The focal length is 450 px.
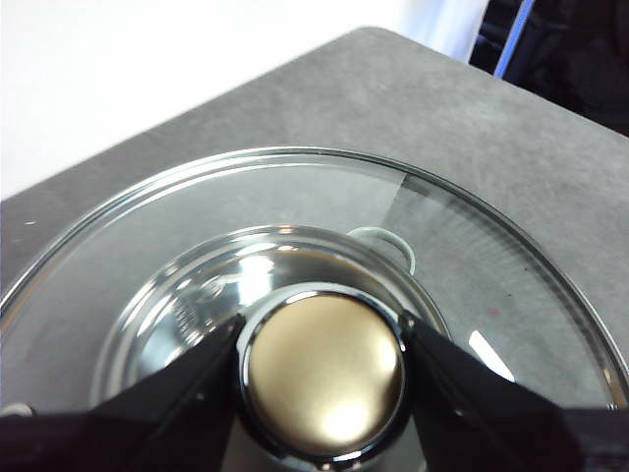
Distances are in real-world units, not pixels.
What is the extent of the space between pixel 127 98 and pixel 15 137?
5.77 inches

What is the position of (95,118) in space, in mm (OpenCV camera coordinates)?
(-297, -156, 591)

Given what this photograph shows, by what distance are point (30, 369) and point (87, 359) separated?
0.061 feet

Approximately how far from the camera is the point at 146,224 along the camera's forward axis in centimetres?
19.4

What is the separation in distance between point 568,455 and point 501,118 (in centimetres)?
76.7

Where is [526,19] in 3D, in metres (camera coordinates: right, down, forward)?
(0.483, -0.514, 1.059)

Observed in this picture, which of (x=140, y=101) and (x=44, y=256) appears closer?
(x=44, y=256)

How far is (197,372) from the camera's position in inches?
3.69

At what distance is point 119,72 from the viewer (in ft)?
1.91

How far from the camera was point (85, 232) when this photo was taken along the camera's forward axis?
7.19 inches

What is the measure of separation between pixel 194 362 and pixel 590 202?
2.186 ft

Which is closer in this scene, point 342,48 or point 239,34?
point 239,34

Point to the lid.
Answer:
(323, 256)

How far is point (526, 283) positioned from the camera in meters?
0.20

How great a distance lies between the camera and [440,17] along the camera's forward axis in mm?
1206

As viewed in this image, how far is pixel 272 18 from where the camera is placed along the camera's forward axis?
28.99 inches

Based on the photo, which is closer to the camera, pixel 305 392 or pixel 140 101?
pixel 305 392

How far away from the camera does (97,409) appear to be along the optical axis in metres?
0.08
